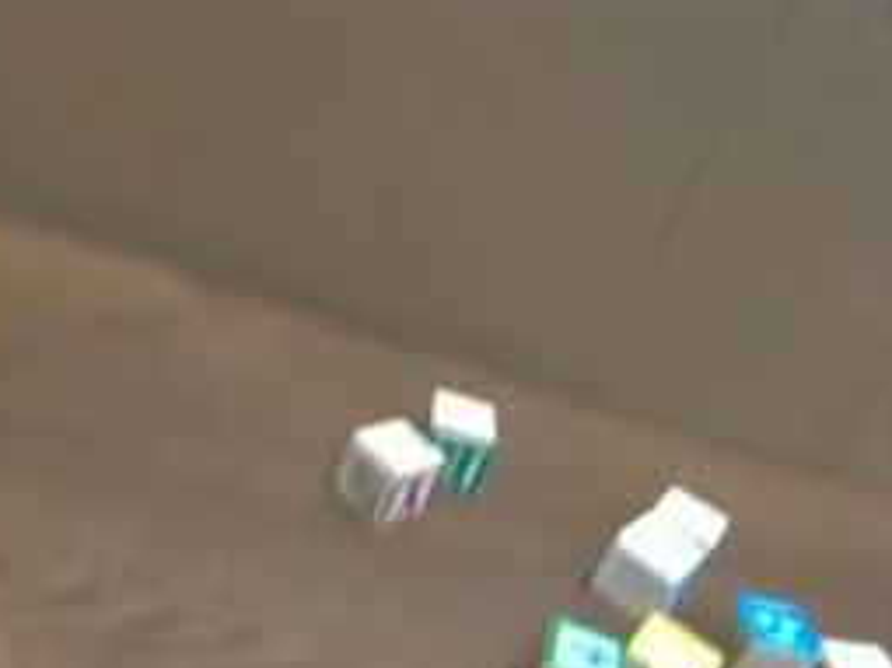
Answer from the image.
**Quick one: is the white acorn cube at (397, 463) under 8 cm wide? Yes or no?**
yes

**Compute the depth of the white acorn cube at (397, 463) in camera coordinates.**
18.4 in

